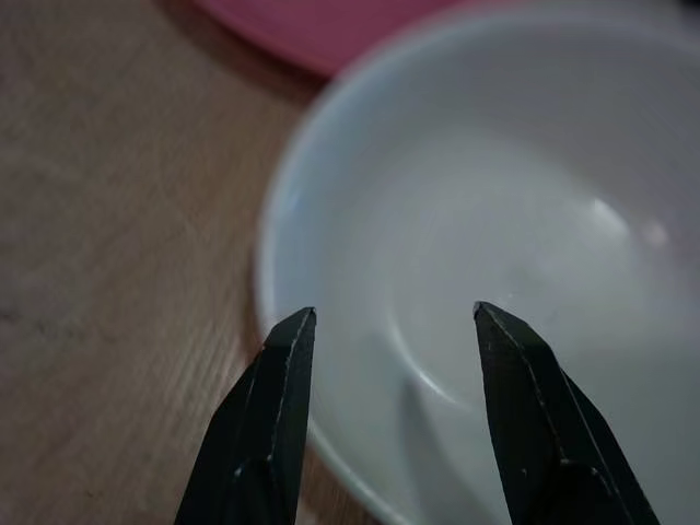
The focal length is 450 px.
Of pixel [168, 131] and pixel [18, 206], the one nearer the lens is pixel [18, 206].
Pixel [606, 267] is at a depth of 0.16 m.
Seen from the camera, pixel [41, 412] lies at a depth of 0.12 m.
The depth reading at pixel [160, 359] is 0.13 m.
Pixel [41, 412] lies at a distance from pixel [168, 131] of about 0.10 m.
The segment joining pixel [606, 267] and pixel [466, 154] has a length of 0.06 m.
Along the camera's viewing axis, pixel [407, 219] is 0.15 m out.
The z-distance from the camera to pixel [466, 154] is 0.16 m.
